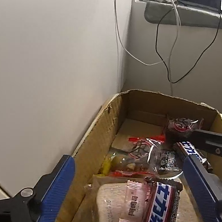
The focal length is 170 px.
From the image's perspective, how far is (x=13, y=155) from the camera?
157mm

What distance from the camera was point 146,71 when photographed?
0.67 meters

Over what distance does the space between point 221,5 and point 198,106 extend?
1.662 ft

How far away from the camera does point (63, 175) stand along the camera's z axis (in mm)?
94

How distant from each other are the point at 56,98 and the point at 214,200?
8.53 inches

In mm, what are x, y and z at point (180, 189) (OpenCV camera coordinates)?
(69, 80, 154)

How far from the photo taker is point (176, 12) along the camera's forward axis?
0.48 metres

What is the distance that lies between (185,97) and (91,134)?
581 millimetres

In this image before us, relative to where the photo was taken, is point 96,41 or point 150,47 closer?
point 96,41

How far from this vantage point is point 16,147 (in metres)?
0.16

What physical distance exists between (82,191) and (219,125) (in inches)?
8.52

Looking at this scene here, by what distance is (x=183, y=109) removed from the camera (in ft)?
0.89

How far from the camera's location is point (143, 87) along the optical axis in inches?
28.07

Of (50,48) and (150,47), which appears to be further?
(150,47)

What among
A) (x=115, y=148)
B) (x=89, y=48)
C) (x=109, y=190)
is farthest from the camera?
(x=89, y=48)

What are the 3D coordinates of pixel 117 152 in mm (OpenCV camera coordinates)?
(9, 62, 259)

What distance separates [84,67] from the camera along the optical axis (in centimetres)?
29.9

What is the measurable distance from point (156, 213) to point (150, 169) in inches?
2.71

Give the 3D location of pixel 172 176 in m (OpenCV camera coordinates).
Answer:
(0.072, 0.078, 0.188)

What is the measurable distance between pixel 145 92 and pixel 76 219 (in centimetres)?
21.6

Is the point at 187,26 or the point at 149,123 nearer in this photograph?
the point at 149,123

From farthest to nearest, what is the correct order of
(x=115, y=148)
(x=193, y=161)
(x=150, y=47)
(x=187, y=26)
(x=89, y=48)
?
1. (x=150, y=47)
2. (x=187, y=26)
3. (x=89, y=48)
4. (x=115, y=148)
5. (x=193, y=161)

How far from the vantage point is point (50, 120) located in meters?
0.23
